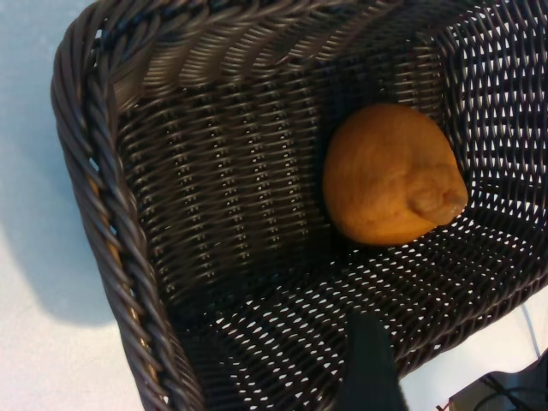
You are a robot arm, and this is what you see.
**Question:** Is it the spot at pixel (96, 92) or the orange @ (391, 175) that's farther from the camera?
(a) the orange @ (391, 175)
(b) the spot at pixel (96, 92)
**Answer:** a

**Question:** Does the spot at pixel (145, 263) appear closer to the camera than the spot at pixel (426, 122) in this picture?
(a) No
(b) Yes
**Answer:** b

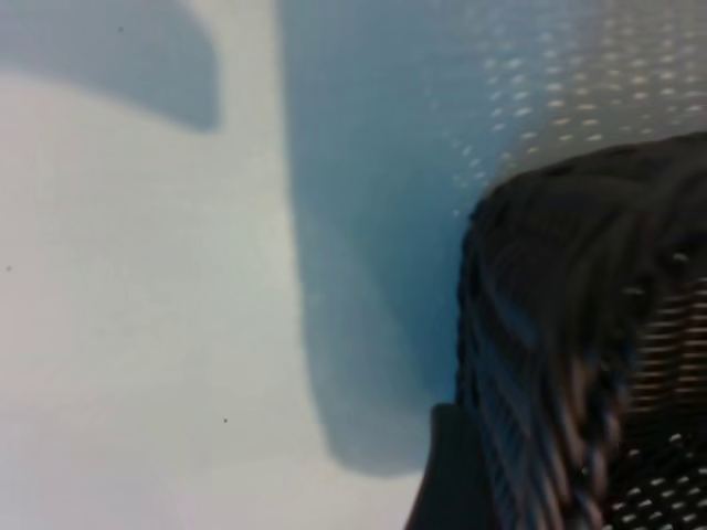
**Question:** Is it the spot at pixel (105, 157) or the spot at pixel (218, 335) that's farther from the camera?
(a) the spot at pixel (218, 335)
(b) the spot at pixel (105, 157)
**Answer:** a

**Question:** Does the spot at pixel (128, 495) appear closer to the camera than the spot at pixel (107, 304) in this picture?
(a) Yes
(b) No
**Answer:** b

